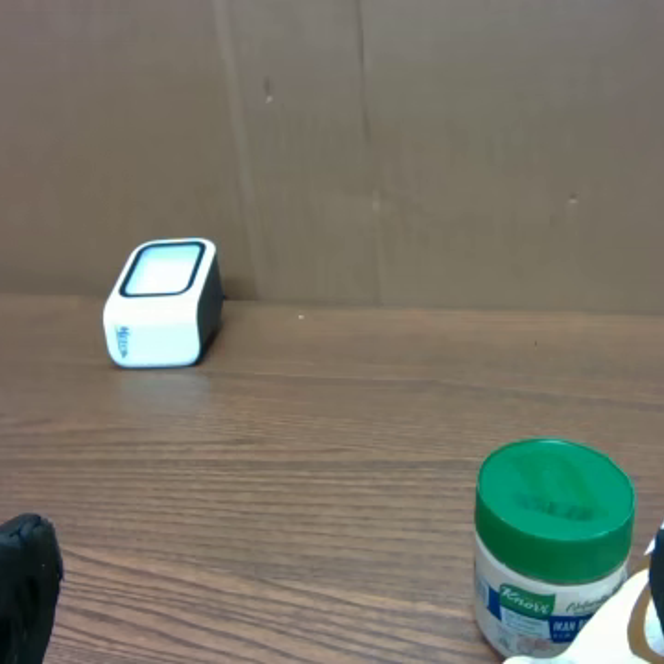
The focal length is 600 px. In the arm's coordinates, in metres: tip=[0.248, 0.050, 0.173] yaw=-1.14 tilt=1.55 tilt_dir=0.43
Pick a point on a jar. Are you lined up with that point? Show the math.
Jar: at (554, 491)
Where the gripper would land if it went straight down: below the picture
Gap right in the picture ≈ 0.072 m
Gap up in the picture ≈ 0.125 m
Picture right, in the arm's axes = (cos(yaw), sin(yaw)) = (cos(-1.14), sin(-1.14)) = (0.418, -0.909)
Picture up, in the arm's axes = (-sin(yaw), cos(yaw)) = (0.909, 0.418)
Move = gap right · picture right + gap up · picture up = 0.072 · (0.418, -0.909) + 0.125 · (0.909, 0.418) = (0.144, -0.013) m
Target = tip + move = (0.248, 0.050) + (0.144, -0.013) = (0.392, 0.037) m
Length of the move = √(0.144² + (-0.013)²) = 0.145 m
Lined up (within 0.02 m)? 0.145 ≥ 0.02, so no
